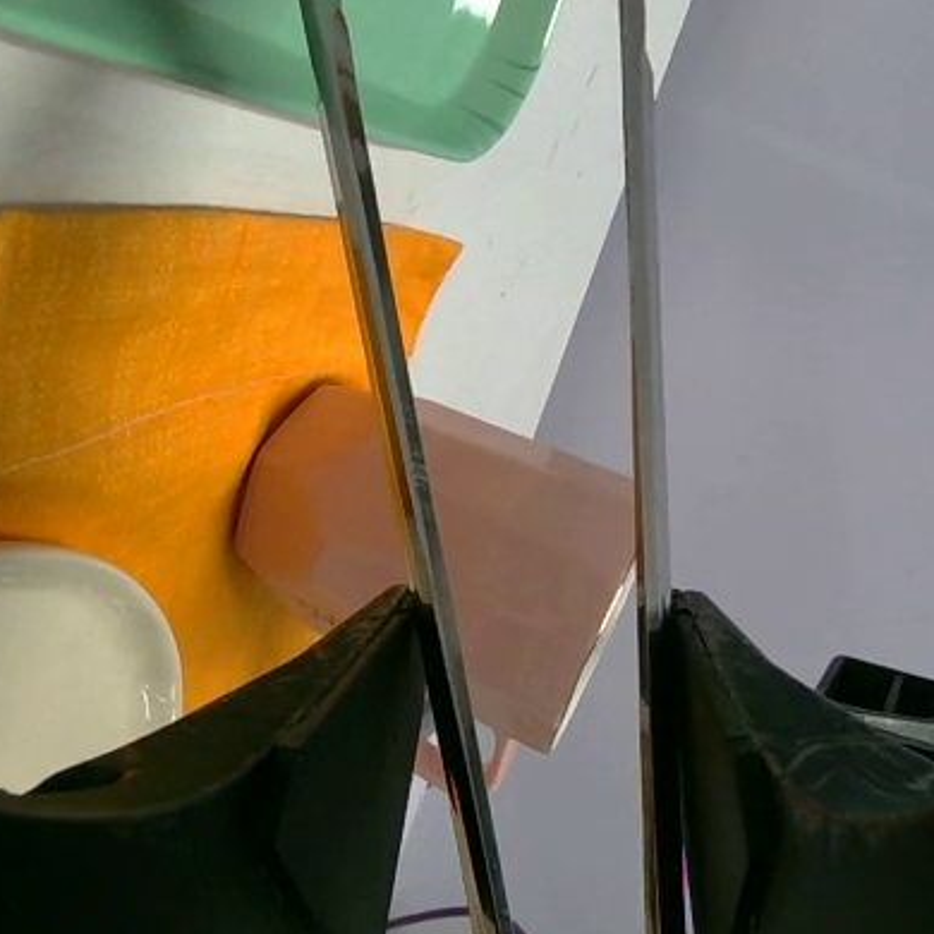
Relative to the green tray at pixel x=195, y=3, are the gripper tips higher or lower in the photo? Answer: In the photo, the gripper tips appear lower than the green tray at pixel x=195, y=3.
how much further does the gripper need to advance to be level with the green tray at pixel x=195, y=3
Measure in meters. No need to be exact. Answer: 0.10m forward.
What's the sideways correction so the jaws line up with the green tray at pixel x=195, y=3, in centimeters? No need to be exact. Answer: 7cm left or so.
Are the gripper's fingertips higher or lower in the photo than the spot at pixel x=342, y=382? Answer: The gripper's fingertips are lower in the photo.
